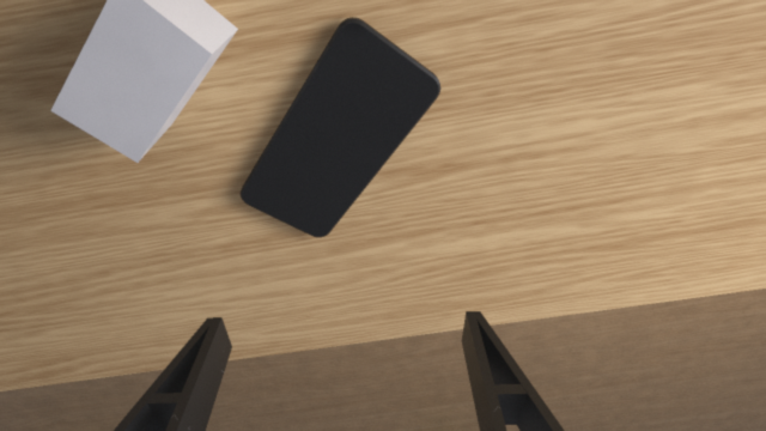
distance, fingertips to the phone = 18.3 cm.
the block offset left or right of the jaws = Left: 10.5 cm.
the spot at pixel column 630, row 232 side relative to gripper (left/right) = Right.
